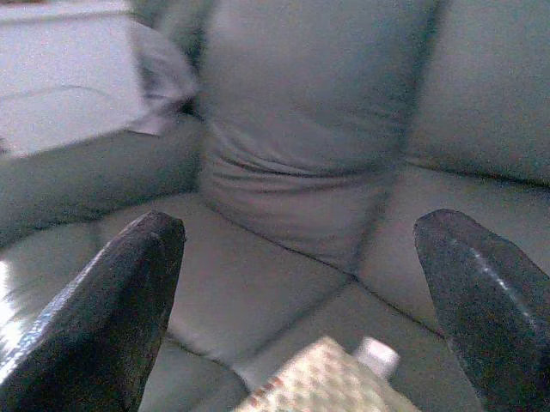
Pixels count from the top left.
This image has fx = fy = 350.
Is the surface at (462, 354) nearer the camera than the surface at (62, 87), or is it the reverse?
The surface at (462, 354)

What depth would a depth sensor at the camera report for the surface at (447, 39)?
512 mm

Tell which is farther away: the surface at (216, 216) or the surface at (295, 322).
The surface at (216, 216)

distance from camera to the surface at (301, 391)?
378 mm

